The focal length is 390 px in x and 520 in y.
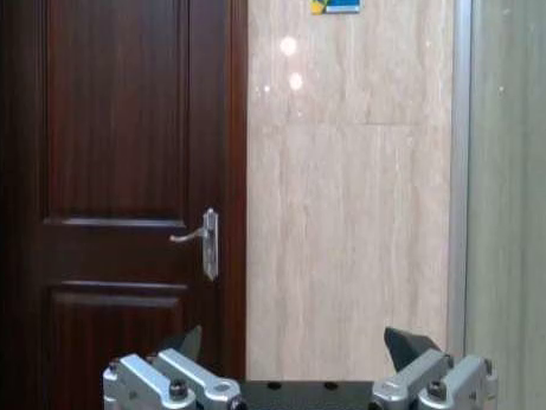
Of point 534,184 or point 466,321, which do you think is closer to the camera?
point 534,184

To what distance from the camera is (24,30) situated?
111.2 centimetres

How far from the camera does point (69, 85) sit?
1107 mm

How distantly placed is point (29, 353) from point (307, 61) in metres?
1.01

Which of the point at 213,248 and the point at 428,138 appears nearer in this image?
the point at 428,138

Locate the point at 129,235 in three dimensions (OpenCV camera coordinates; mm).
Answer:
(-410, 64, 1098)

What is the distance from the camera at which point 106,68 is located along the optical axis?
3.602ft

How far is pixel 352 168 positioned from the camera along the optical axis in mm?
956

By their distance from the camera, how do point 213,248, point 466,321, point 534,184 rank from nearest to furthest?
point 534,184
point 466,321
point 213,248

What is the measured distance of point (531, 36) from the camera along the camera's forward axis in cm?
71.0

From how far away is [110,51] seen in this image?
3.596 feet

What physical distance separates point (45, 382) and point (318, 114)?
3.200 feet

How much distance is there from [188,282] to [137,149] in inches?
12.46

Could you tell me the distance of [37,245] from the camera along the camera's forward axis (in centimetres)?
111.9

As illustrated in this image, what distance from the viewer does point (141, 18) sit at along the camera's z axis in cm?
108.8

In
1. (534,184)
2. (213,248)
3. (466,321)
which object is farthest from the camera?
(213,248)

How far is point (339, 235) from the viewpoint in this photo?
96.0 centimetres

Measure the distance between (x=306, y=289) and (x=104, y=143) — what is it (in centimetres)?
64.8

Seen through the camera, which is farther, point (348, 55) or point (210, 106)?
point (210, 106)

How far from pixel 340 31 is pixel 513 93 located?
39.7cm

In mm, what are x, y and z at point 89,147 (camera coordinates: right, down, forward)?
(-528, -124, 1105)

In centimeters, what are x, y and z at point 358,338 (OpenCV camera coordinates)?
(21.3, 25.0, 96.4)

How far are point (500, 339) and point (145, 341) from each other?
0.89m
